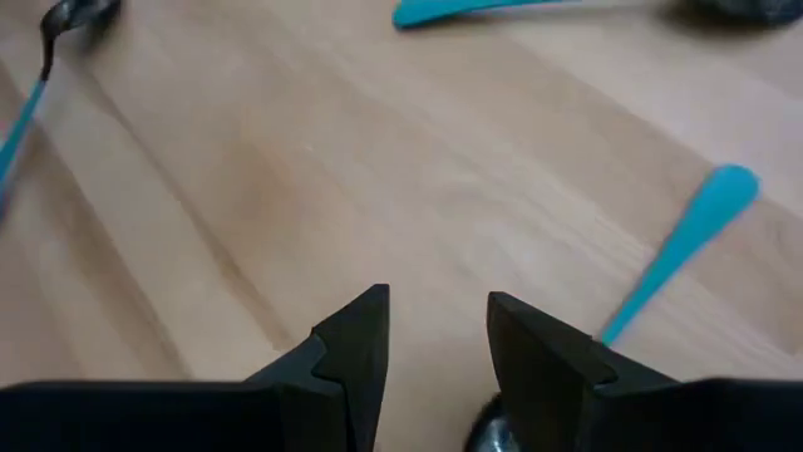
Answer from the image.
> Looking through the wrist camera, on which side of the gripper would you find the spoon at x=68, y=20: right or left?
left
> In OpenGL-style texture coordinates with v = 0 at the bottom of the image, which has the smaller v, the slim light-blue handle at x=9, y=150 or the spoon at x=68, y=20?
the slim light-blue handle
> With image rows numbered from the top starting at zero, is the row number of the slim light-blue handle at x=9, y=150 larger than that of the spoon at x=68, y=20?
yes
